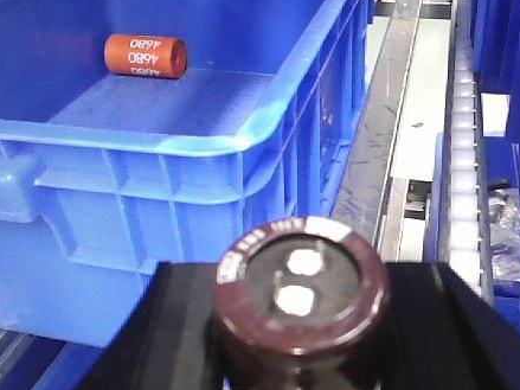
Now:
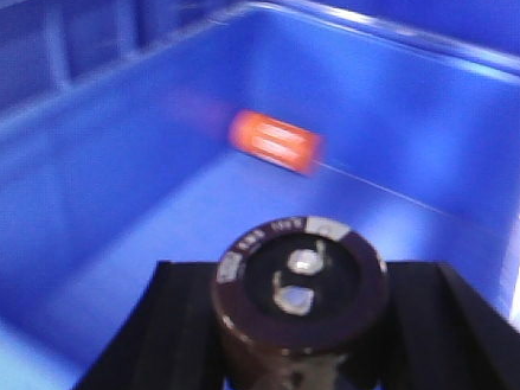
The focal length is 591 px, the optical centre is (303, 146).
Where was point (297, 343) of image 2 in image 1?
moved
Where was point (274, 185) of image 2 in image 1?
[150, 88]
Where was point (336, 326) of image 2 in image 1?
moved
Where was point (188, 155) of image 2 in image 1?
[60, 66]
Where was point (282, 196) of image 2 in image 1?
[159, 94]
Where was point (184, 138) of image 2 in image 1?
[50, 46]
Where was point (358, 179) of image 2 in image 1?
[226, 71]
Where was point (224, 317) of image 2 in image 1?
moved
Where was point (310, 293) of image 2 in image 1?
moved
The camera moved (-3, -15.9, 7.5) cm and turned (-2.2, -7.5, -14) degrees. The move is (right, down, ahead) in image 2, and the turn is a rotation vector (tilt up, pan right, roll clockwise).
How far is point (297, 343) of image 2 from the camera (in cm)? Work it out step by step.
Same point in image 1: it moved, so can't triangulate
Estimated depth: about 9.1 cm
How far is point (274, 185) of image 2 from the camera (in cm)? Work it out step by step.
Same point in image 1: (150, 88)
Lens distortion: small
Corrected for the turn = (150, 88) rotated by (2.2, 7.5, 14) degrees = (250, 41)
Disparity in y = 41 - 185 = -144 px
Pixels from centre = 41 - 146 = -105 px
Depth = (focal length * move down - pixels from centre * move ahead) / disparity = (591 * (-15.9) - (-105) * 7.5) / (-144) = (-9396.9 - (-787.5)) / (-144) = -8609.4 / (-144) = 59.8 cm
